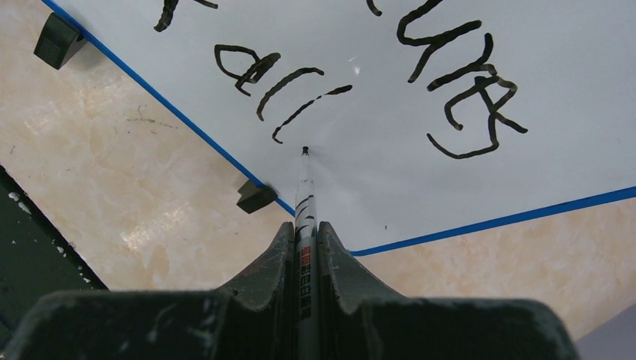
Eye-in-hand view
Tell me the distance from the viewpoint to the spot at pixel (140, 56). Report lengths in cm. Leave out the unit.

18

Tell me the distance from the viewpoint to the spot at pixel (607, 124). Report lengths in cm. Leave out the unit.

12

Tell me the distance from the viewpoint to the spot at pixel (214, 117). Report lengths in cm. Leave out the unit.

20

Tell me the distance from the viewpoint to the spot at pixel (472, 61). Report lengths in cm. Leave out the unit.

12

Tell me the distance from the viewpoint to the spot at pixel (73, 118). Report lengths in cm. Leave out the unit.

21

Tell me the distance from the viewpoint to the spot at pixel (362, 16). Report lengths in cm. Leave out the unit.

12

